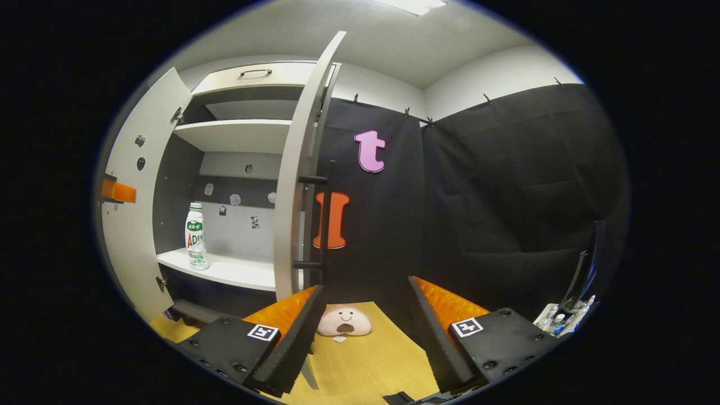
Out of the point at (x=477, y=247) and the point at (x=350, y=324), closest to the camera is the point at (x=350, y=324).
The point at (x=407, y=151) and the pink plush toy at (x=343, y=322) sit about 118 cm from each other.
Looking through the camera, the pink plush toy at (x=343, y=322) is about 61 cm away.
